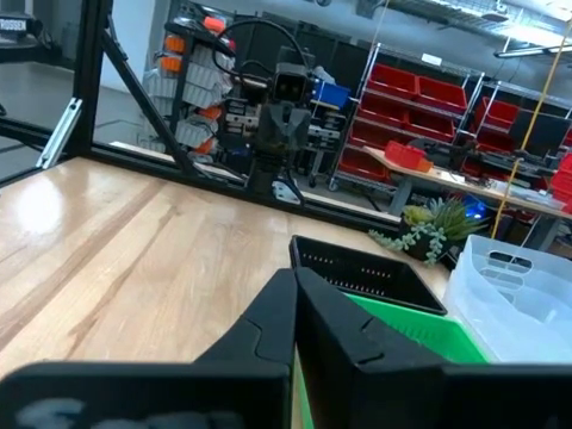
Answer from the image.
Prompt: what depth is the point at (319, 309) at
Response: ~7.9 centimeters

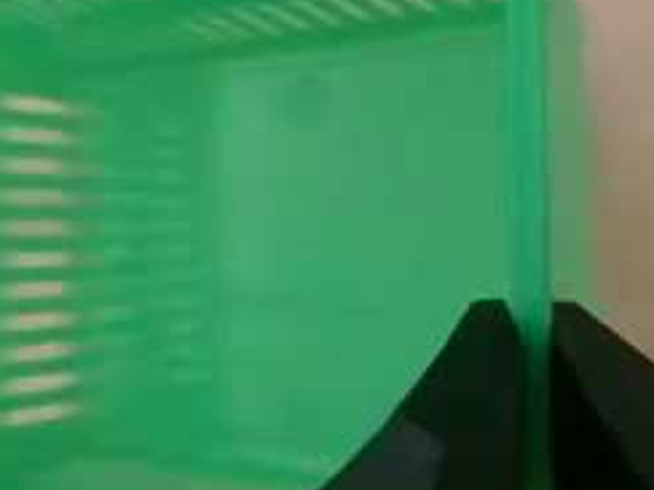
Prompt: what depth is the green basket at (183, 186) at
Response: ~20.6 centimeters

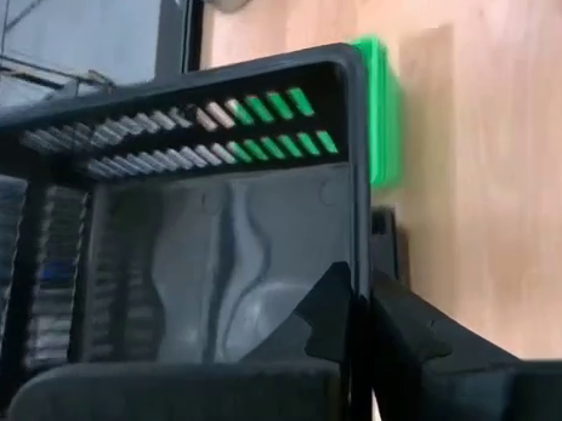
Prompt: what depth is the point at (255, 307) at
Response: ~15.1 centimeters

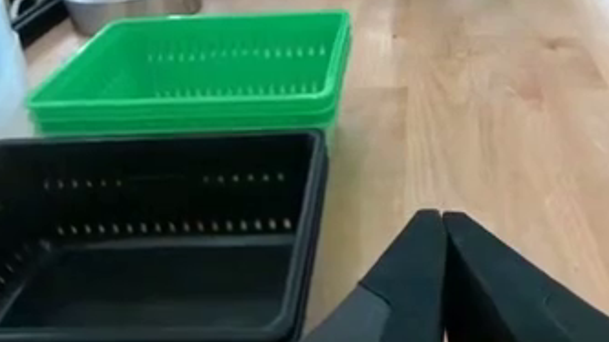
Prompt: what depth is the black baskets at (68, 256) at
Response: ~29.9 centimeters

